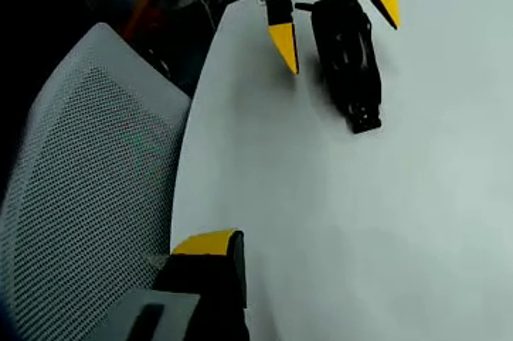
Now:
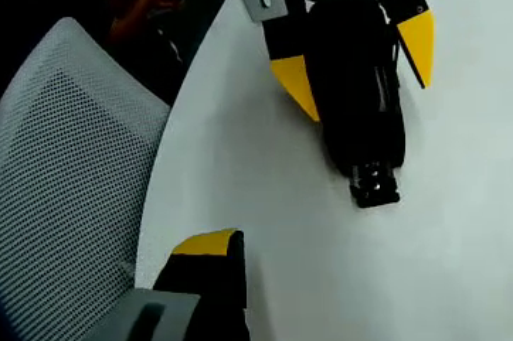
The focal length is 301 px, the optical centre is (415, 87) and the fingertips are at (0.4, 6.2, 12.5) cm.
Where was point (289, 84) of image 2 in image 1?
[283, 46]
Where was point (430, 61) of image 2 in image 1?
[396, 17]
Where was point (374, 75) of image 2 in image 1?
[358, 37]
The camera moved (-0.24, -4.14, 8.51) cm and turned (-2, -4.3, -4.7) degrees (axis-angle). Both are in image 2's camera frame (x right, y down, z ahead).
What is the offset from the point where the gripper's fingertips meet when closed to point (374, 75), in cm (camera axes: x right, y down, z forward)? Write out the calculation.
Same point in image 1: (358, 37)
Lens distortion: small
Corrected for the turn = (358, 37) rotated by (2, 4.3, 4.7) degrees = (385, 23)
Disparity in y = 23 - 75 = -52 px
Pixels from centre = 23 - 87 = -64 px
Depth = (focal length · move down - pixels from centre · move ahead) / disparity = (301 · (-4.14) - (-64) · 8.51) / (-52) = (-1246.14 - (-544.64)) / (-52) = -701.5 / (-52) = 13.5 cm
Right of the camera = (x - centre x) · depth / focal length = (374 - 415) · 13.5 / 301 = -1.8 cm
Down from the camera = (y - centre y) · depth / focal length = (75 - 87) · 13.5 / 301 = -0.5 cm
Offset = (right, down, depth) - fingertips = (-1.8, -0.5, 13.5) - (0.4, 6.2, 12.5) = (-2.2, -6.7, 1.0) cm
Between the fingers? no
